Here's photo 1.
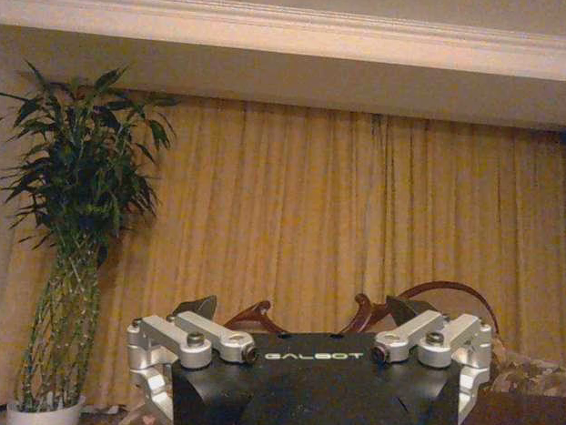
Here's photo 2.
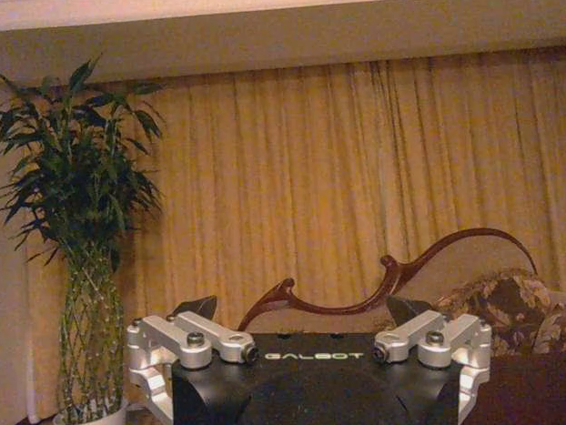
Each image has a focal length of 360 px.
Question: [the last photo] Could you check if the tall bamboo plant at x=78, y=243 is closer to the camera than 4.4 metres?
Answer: yep

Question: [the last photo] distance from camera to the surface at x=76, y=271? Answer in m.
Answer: roughly 1.79 metres

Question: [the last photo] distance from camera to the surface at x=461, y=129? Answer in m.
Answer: roughly 2.58 metres

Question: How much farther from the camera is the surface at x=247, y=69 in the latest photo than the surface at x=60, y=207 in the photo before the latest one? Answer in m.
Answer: 0.70 metres

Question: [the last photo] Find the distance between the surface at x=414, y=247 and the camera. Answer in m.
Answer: roughly 2.47 metres

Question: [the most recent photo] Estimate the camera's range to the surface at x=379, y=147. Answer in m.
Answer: roughly 2.55 metres

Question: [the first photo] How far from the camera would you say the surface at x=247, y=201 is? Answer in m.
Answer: roughly 2.65 metres

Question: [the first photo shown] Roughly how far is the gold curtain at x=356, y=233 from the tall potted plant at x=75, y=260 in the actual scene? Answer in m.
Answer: roughly 1.81 metres

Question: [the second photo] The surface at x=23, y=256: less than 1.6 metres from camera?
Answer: nope

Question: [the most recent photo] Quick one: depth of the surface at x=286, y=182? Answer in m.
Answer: roughly 2.53 metres

